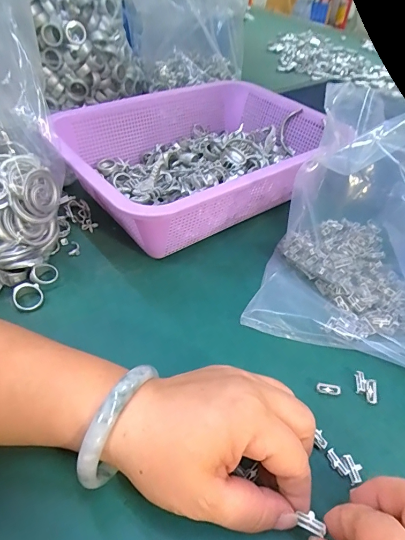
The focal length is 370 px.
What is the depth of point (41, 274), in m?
0.325
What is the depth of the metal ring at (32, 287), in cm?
31.2
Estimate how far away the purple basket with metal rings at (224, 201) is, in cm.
42.2
